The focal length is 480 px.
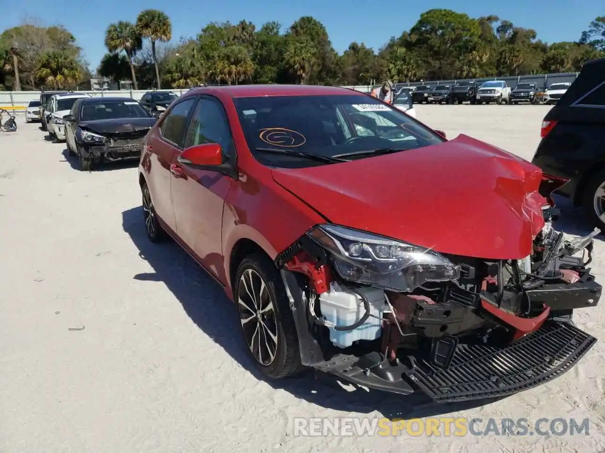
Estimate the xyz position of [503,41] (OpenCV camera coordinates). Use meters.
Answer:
(32.10, -29.53, 76.25)

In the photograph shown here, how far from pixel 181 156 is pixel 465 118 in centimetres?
2108

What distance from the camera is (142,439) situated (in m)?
2.56

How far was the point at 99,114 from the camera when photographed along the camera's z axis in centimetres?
1170

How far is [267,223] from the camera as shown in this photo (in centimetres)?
263

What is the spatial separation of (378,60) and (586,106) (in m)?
64.0

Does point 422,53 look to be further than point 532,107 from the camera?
Yes

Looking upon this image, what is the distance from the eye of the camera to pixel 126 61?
177ft

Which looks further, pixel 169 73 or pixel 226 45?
pixel 226 45

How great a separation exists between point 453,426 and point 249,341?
132 cm

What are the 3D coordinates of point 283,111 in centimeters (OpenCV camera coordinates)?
(-14, -86, 357)

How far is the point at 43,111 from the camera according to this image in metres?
20.5

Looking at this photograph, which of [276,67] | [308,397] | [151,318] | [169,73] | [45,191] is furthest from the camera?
[276,67]

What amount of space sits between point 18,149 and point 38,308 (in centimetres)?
1354

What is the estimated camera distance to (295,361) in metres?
2.70

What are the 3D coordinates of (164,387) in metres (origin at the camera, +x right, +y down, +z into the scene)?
(-0.86, 1.01, 2.99)

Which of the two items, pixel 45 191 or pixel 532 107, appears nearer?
pixel 45 191

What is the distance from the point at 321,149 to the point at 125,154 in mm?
8607

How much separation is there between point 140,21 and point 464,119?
36719 millimetres

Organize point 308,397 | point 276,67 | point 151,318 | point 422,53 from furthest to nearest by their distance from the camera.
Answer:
point 422,53
point 276,67
point 151,318
point 308,397

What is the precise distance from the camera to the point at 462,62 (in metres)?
62.5

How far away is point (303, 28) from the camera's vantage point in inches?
2938

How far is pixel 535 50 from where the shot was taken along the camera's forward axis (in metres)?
71.4
